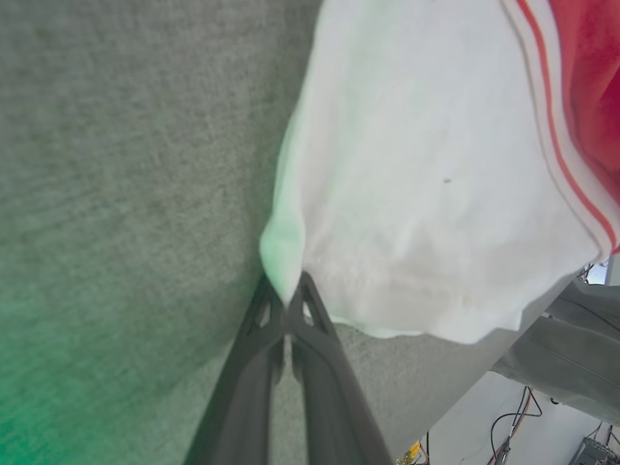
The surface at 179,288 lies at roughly 7 centimeters from the camera.
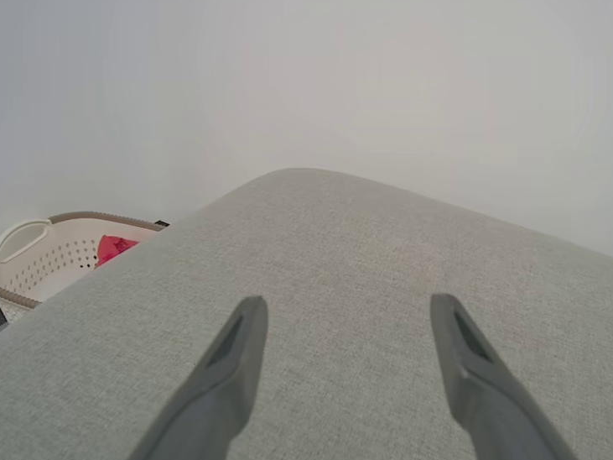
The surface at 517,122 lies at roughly 60 centimeters from the camera.
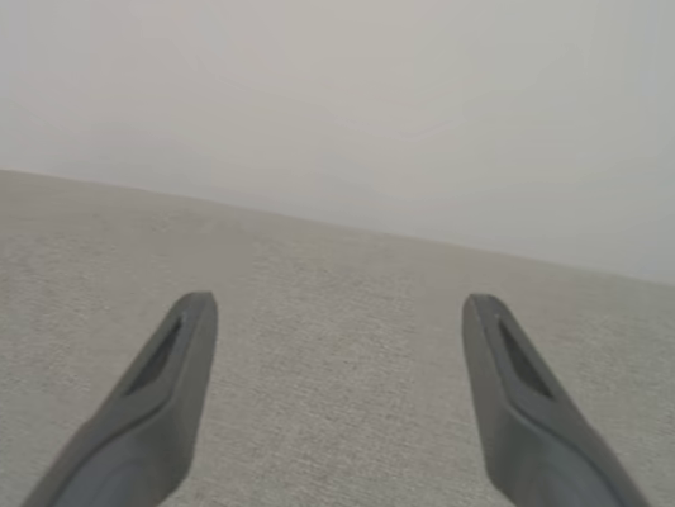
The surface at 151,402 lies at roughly 8 centimeters from the camera.
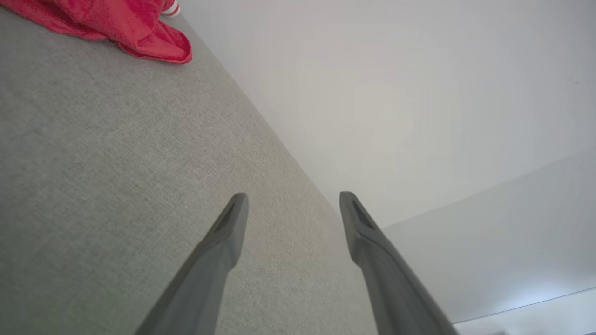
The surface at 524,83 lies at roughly 53 centimeters from the camera.
